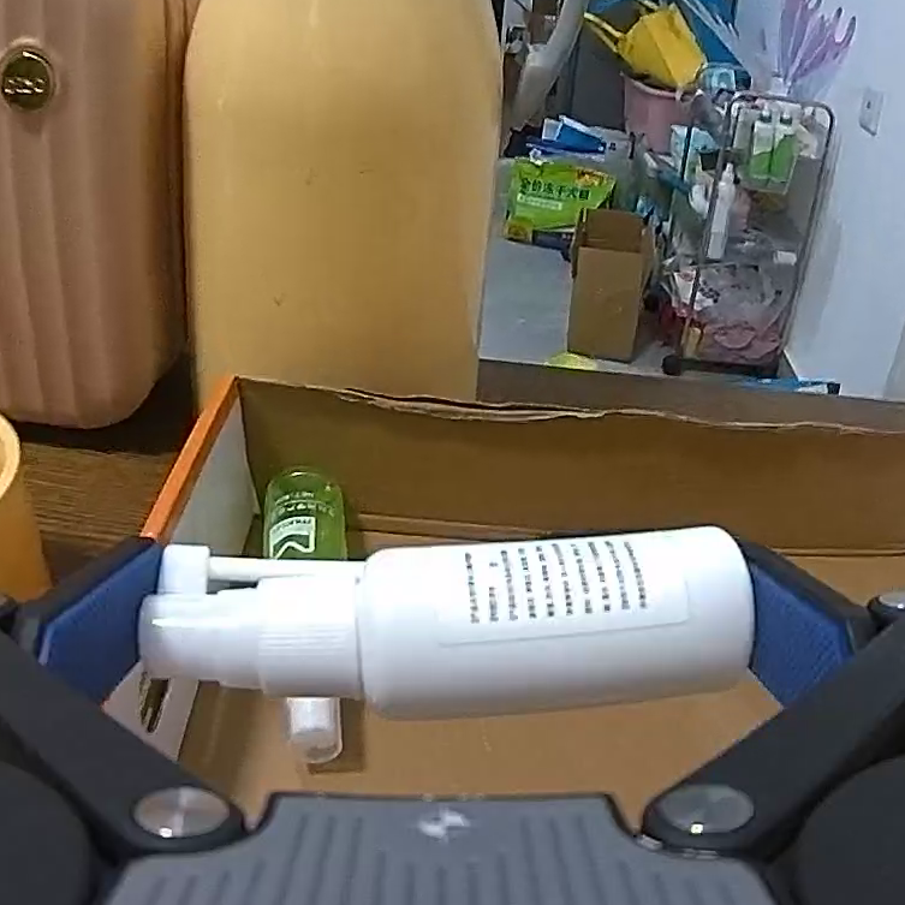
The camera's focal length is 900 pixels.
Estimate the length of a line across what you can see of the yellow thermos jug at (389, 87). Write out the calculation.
Physical size ≈ 14.9 cm
Opposite edges: (186, 57), (538, 110)
Size in the image = √((538 - 186)² + (110 - 57)²) = 356 px
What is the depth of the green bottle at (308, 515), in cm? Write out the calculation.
Physical size ≈ 3.4 cm
Opposite edges: (259, 514), (346, 516)
Size in the image = √((346 - 259)² + (516 - 514)²) = 87 px
Depth = focal length · physical size / size in the image = 900 · 3.4 / 87 = 35.2 cm
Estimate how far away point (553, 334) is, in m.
2.25
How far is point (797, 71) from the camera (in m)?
2.06
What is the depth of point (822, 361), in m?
1.79
